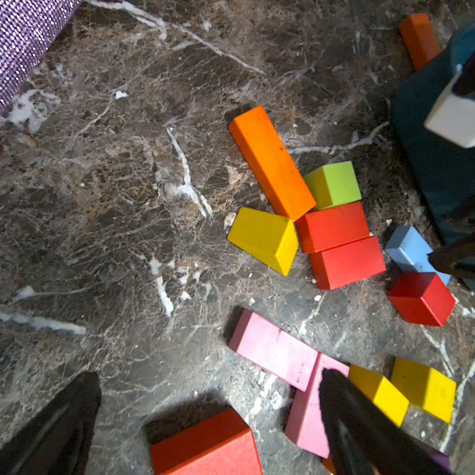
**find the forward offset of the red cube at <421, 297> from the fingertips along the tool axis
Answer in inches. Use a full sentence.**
The approach-axis offset between the TCP and the red cube at <421, 297> is 4.1in.

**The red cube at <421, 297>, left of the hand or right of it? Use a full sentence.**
To center on the red cube at <421, 297>, the arm must translate right.

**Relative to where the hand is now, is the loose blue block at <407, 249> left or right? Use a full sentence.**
Relative to the end effector, the loose blue block at <407, 249> falls on the right.

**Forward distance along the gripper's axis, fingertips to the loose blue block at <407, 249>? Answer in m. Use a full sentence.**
The along-axis distance from the fingertips to the loose blue block at <407, 249> works out to 0.138m.

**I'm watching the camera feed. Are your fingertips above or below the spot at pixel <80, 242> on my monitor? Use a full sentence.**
In the picture, the fingertips are below the spot at pixel <80, 242>.

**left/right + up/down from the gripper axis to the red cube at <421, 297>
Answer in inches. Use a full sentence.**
The sideways and vertical offset from the gripper's axis to the red cube at <421, 297> is 6.8in right and 2.0in down.

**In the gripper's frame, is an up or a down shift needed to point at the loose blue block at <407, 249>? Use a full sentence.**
For pointing at the loose blue block at <407, 249>, the required vertical shift in gripper coordinates is down.

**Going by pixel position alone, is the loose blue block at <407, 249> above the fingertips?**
Yes.

